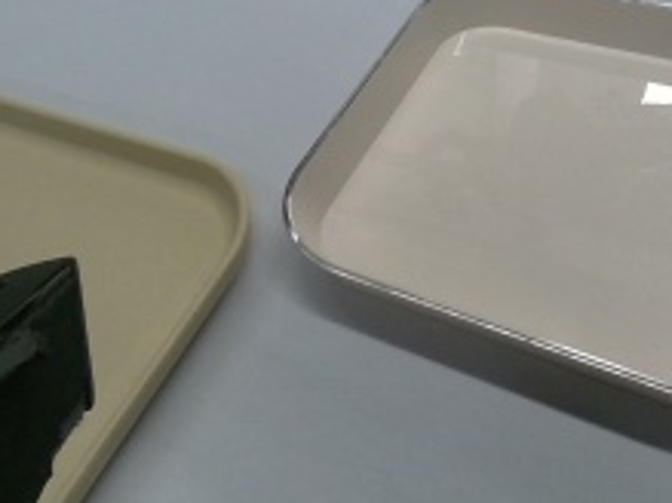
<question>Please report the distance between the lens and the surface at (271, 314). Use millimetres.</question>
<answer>I'd estimate 201 mm.</answer>
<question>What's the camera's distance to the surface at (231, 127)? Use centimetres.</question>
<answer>The surface at (231, 127) sits about 25.6 cm away.</answer>
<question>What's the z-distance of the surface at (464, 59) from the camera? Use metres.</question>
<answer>About 0.257 m from the camera.</answer>
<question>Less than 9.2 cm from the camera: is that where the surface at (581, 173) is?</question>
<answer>no</answer>
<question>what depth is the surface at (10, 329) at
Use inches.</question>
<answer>About 2.9 in from the camera.</answer>
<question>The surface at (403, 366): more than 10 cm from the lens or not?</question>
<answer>yes</answer>
